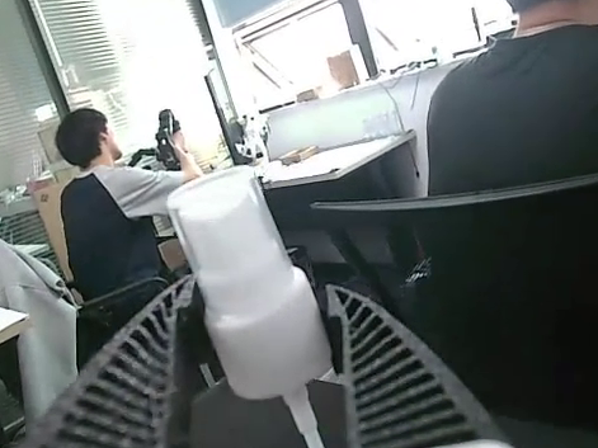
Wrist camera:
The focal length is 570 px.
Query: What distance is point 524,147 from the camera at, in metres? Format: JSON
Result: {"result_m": 0.78}
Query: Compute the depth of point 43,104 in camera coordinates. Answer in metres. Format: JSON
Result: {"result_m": 2.93}
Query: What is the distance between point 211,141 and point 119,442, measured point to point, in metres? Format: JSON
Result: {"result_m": 3.31}
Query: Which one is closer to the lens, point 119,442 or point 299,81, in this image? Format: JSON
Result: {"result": "point 119,442"}
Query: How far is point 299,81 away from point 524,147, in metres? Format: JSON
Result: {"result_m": 2.25}
